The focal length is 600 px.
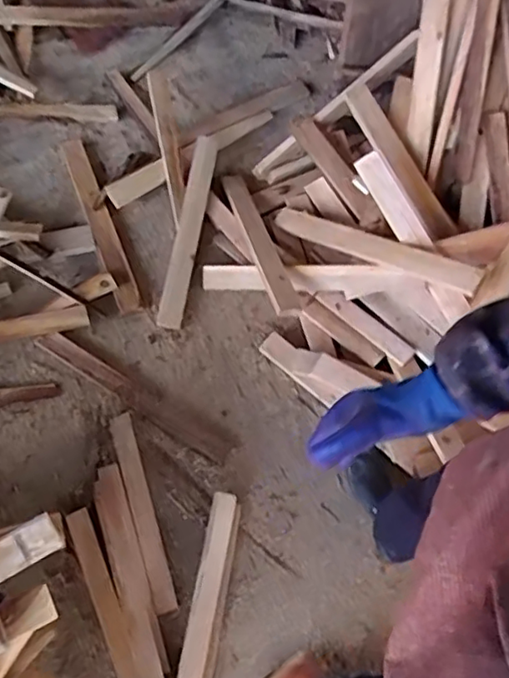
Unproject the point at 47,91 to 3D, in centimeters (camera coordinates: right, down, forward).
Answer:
(-54.8, -65.2, 160.6)

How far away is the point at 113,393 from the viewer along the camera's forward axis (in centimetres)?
128.0

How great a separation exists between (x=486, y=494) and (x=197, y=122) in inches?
49.70

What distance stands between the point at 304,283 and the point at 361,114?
0.441 m

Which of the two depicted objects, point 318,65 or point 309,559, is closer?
point 309,559

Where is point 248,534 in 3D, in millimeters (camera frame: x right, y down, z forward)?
(-13, 406, 1221)

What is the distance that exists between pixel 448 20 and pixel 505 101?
0.721 feet

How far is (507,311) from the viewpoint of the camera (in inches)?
21.15

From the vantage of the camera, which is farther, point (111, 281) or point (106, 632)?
point (111, 281)

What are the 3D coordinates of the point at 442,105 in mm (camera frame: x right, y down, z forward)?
(438, -542, 1439)

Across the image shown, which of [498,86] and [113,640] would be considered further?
[498,86]

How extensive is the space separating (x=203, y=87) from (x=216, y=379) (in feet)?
2.784

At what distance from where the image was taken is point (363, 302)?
139.3 cm

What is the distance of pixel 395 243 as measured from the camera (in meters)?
1.320

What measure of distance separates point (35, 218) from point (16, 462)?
1.904 ft

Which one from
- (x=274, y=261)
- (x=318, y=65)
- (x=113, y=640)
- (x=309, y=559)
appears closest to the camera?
(x=113, y=640)

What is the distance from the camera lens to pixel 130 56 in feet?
5.733

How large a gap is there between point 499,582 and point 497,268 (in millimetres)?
842

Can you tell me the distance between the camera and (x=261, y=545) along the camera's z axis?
4.005ft

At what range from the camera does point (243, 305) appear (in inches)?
57.37

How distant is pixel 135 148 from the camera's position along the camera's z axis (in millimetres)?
1661

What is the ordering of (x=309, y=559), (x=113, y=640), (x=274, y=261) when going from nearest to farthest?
1. (x=113, y=640)
2. (x=309, y=559)
3. (x=274, y=261)

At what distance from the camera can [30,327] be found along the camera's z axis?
4.294ft
